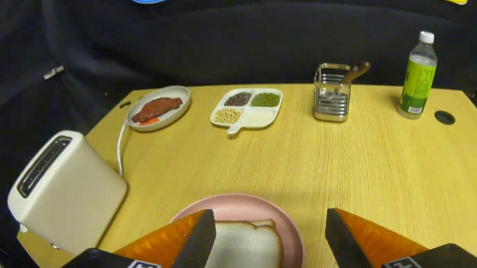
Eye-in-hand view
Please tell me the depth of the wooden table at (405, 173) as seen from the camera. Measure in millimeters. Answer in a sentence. The wooden table at (405, 173) lies at roughly 328 millimeters from the camera.
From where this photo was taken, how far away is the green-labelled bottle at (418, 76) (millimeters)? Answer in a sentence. The distance between the lens and the green-labelled bottle at (418, 76) is 371 millimeters.
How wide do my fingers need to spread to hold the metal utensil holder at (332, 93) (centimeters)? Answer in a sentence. The span of the metal utensil holder at (332, 93) from edge to edge is 7.3 centimeters.
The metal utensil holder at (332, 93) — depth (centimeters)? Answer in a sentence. Along the camera's viewing axis, the metal utensil holder at (332, 93) is 43.9 centimeters out.
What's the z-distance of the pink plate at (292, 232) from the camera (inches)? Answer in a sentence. The pink plate at (292, 232) has a depth from the camera of 10.5 inches.
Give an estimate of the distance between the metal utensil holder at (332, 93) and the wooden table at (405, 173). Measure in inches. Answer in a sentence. The distance of the metal utensil holder at (332, 93) from the wooden table at (405, 173) is about 8.8 inches.
